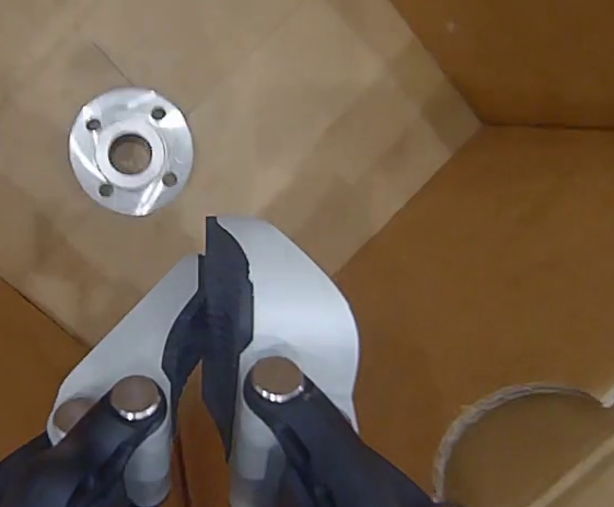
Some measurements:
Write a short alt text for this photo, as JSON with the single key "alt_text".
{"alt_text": "A robot gripper reaching into a cardboard box that holds a round metal part with holes"}
the depth at the point at [24, 187]?
22.4 centimeters.
I'd like the distance from the camera to the point at [433, 75].
26.8 centimeters.
please estimate depth for the round metal flange at [128, 147]
23.2 centimeters.
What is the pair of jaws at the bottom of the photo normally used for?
Gripping and picking up objects
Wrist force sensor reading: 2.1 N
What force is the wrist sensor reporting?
2.1 N
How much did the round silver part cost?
The photo can't show what the part cost, so I can't tell.
